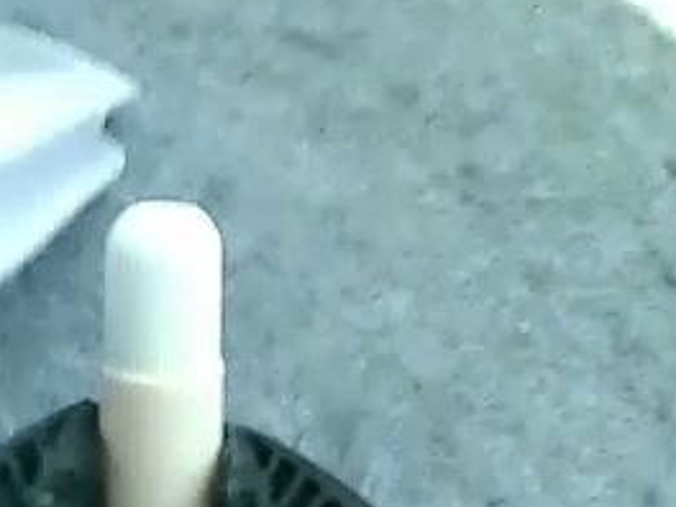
Prompt: point (x=513, y=498) or the cream pen at (x=160, y=387) nearer to camera
Return JSON.
Response: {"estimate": "cream pen at (x=160, y=387)"}

Prompt: Given point (x=65, y=451) and point (x=605, y=390), return the one closer to the camera. Return JSON.
Response: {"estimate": "point (x=65, y=451)"}

Prompt: How far away does point (x=300, y=113) sit from the point where this was shot? Use cm. Return JSON.
Response: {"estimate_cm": 28.1}

Prompt: What is the depth value of point (x=39, y=6)? Use cm. Return JSON.
Response: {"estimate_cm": 28.0}

Prompt: For this image, determine the depth of point (x=462, y=352). Use cm. Return JSON.
Response: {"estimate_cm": 26.5}

Prompt: Say the depth of point (x=418, y=454). Use cm. Return JSON.
Response: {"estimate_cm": 25.4}

Prompt: Between point (x=605, y=390) and the cream pen at (x=160, y=387), how far is it? Use cm. Return JSON.
Response: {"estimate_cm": 16.9}

Prompt: What's the distance between point (x=418, y=454) and point (x=300, y=113)? Use cm. Return JSON.
Response: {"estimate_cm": 8.6}

